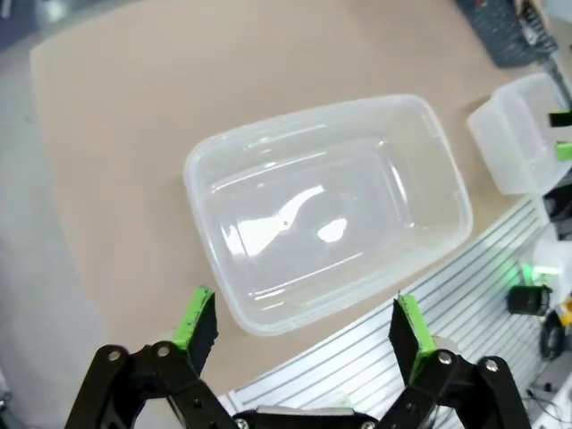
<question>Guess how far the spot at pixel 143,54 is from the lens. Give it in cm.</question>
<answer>about 41.7cm</answer>
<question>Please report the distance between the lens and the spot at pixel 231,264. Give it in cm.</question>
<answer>about 40.7cm</answer>
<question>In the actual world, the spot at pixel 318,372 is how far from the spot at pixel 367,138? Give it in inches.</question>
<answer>about 16.6in</answer>
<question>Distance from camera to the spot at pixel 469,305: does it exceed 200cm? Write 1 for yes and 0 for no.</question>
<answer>0</answer>
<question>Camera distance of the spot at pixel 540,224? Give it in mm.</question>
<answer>about 757mm</answer>
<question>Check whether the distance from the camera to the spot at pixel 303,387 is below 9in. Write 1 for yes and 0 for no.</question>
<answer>0</answer>
